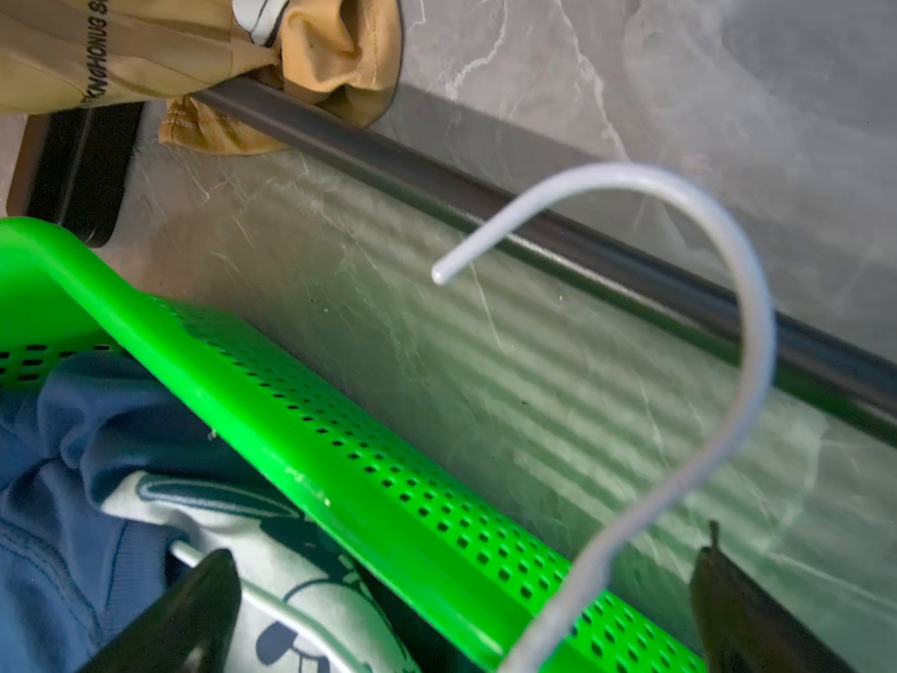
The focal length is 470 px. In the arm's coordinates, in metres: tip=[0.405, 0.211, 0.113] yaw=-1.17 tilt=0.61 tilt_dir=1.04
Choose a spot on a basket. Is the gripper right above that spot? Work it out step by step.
Basket: at (32, 302)
Where the gripper would land: (475, 564)
Offset right in the image ≈ -0.201 m
Offset up in the image ≈ 0.053 m
Image right, in the arm's axes = (cos(yaw), sin(yaw)) = (cos(-1.17), sin(-1.17)) = (0.390, -0.921)
Image up, in the arm's axes = (-sin(yaw), cos(yaw)) = (0.921, 0.390)
Move = offset right · image right + offset up · image up = -0.201 · (0.390, -0.921) + 0.053 · (0.921, 0.390) = (-0.030, 0.206) m
Goal = tip + move = (0.405, 0.211) + (-0.030, 0.206) = (0.375, 0.417) m
Length of the move = √((-0.030)² + 0.206²) = 0.208 m
Lined up (within 0.02 m)? 0.208 ≥ 0.02, so no
